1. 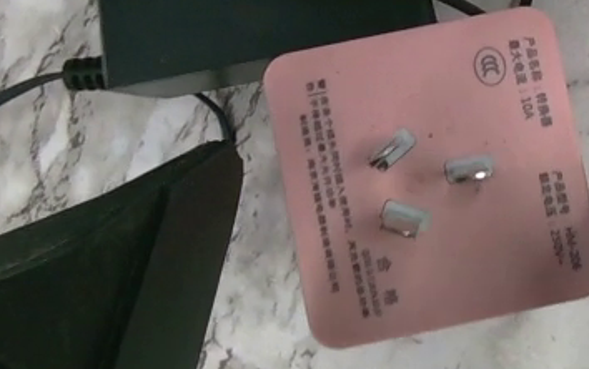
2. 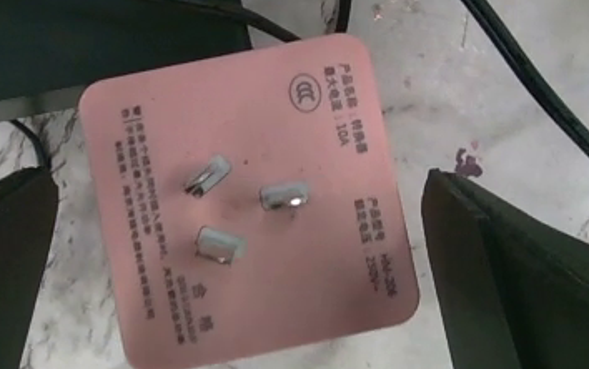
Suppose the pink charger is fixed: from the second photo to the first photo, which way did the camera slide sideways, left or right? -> Left
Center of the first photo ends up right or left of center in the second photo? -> Left
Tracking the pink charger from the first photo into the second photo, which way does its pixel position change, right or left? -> Left
